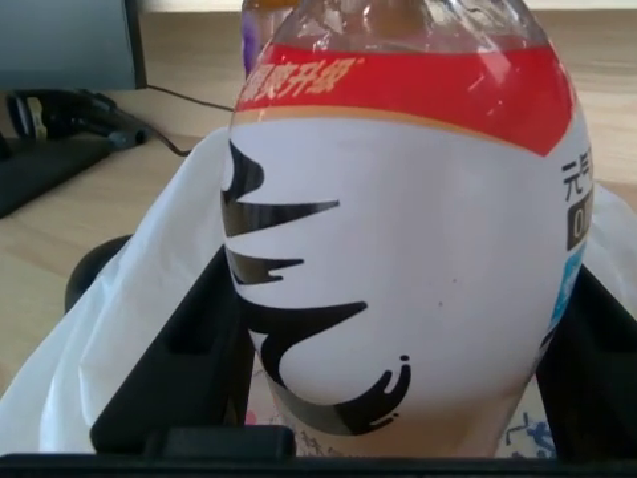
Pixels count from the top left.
[request] I need the actual distance from the surface at (504, 304) to the surface at (114, 417), not the on-screen one. Answer in m.
[reply] approx 0.065 metres
[request] i need the depth for the surface at (163, 422)
Answer in m.
[reply] Maybe 0.069 metres.
[request] Is the surface at (405, 165) further away from the camera than the surface at (17, 29)?
[reply] no
[request] Please tell me the depth of the surface at (504, 304) as seen from the camera. Answer in m.
[reply] Around 0.069 metres.
[request] Where along the depth axis is the surface at (102, 442), counting from the camera, in m?
[reply] 0.067 metres from the camera.
